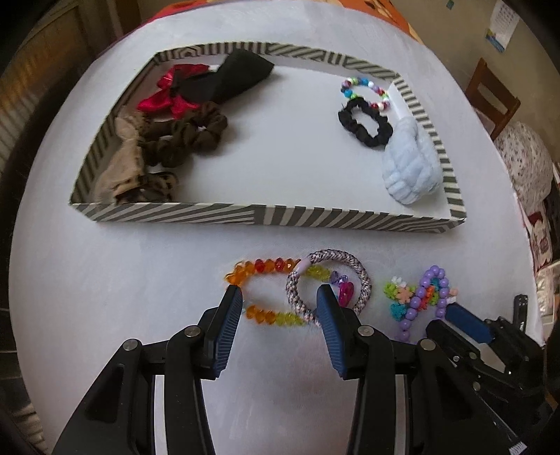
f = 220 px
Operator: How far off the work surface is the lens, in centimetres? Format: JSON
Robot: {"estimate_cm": 14.5}
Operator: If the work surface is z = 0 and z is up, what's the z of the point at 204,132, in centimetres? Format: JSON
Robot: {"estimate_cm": 1.9}
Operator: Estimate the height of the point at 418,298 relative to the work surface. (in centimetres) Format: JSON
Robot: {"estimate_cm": 1.9}
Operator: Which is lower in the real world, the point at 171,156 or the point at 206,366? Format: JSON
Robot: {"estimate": "point at 171,156"}
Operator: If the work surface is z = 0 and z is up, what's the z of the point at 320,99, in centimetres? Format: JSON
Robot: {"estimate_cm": 0.0}
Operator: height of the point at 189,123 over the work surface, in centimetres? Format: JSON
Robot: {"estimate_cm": 2.4}
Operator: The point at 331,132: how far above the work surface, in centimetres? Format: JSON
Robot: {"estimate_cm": 0.0}
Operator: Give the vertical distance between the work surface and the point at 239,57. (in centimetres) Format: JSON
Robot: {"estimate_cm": 3.7}
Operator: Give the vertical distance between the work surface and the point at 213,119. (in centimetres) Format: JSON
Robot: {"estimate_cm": 2.1}
